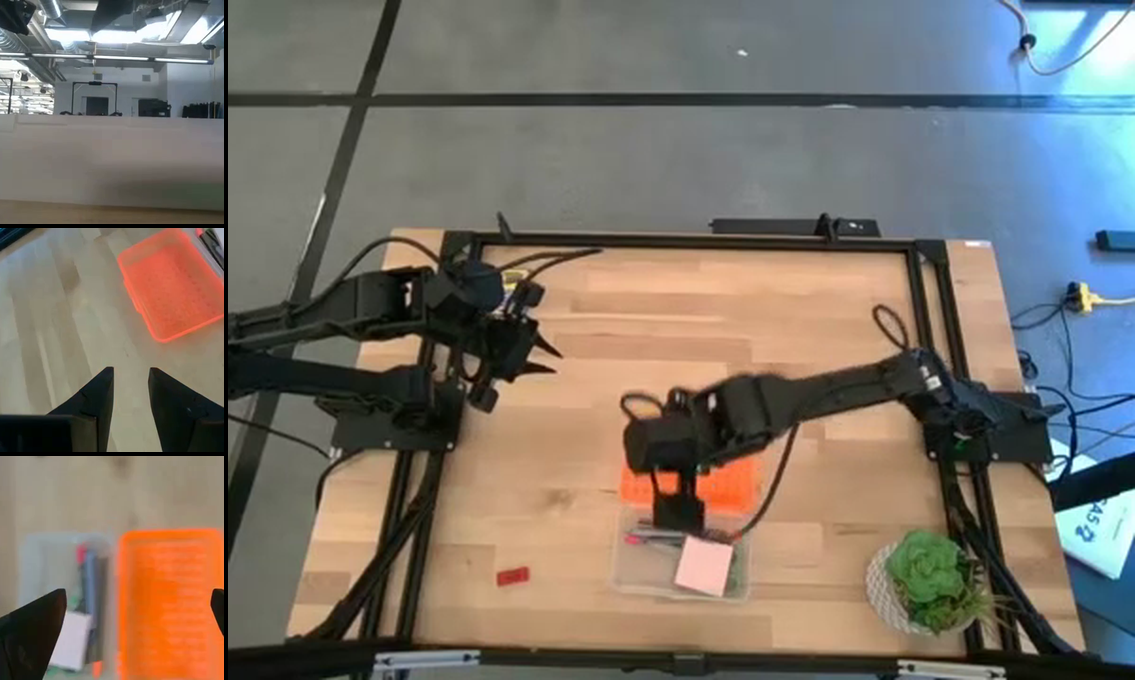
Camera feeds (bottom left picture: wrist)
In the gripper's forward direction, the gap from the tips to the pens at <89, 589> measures 156 mm.
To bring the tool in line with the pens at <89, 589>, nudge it left.
